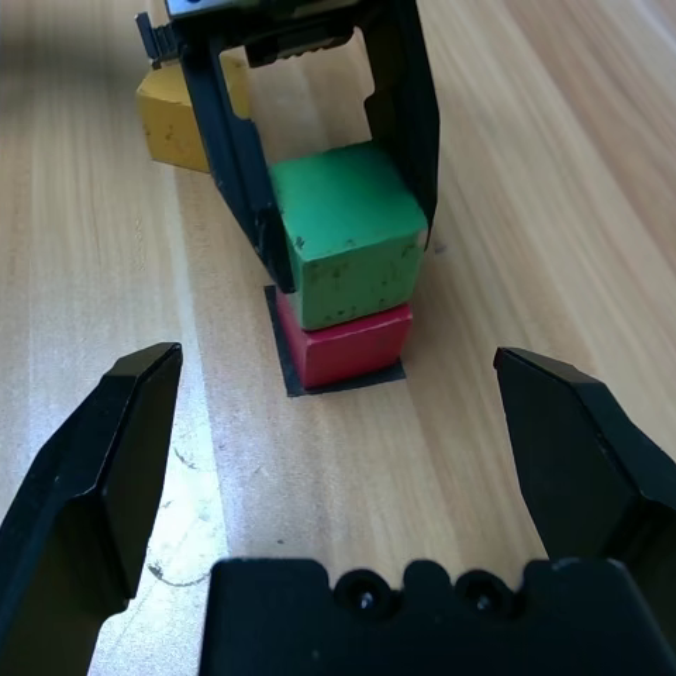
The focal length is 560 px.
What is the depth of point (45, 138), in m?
0.291
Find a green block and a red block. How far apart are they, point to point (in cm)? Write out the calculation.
Green block: at (351, 233), depth ≈ 16.8 cm
Red block: at (342, 344), depth ≈ 20.3 cm
Offset in the image plane ≈ 3.4 cm
Depth offset = 20.3 − 16.8 = 3.5 cm
Distance = √(offset in the image plane² + depth offset²) = √(3.4² + 3.5²) = 4.9 cm
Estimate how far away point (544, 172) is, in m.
0.292
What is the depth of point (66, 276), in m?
0.250
